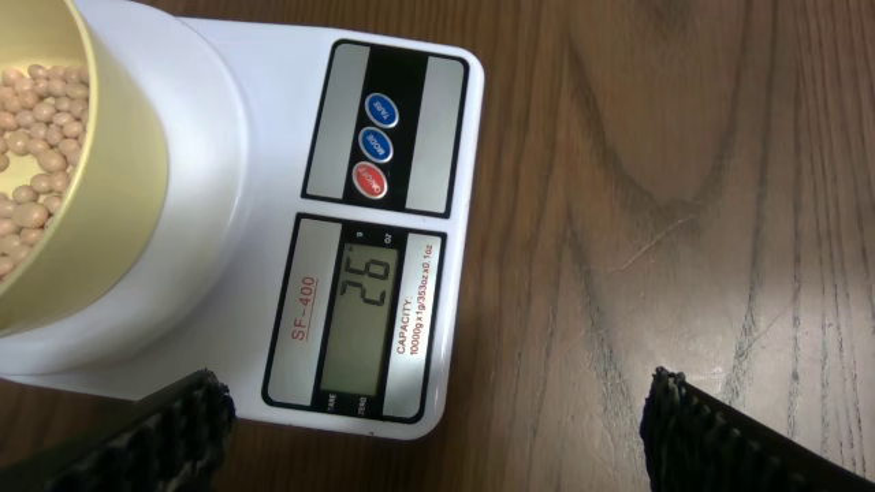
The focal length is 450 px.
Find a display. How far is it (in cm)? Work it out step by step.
Pixel: (369, 261)
Edges: (347, 392), (371, 247)
Apparent size = √((371 - 347)² + (392 - 247)²) = 147 px
Real size ≈ 5.1 cm
Distance = focal length · real size / apparent size = 450 · 5.1 / 147 = 15.6 cm
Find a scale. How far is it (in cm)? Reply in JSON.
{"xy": [287, 291], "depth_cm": 15.8}
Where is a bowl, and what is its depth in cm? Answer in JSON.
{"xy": [86, 252], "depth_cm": 11.4}
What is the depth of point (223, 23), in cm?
18.2
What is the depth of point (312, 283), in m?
0.159
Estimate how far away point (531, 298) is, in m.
0.173
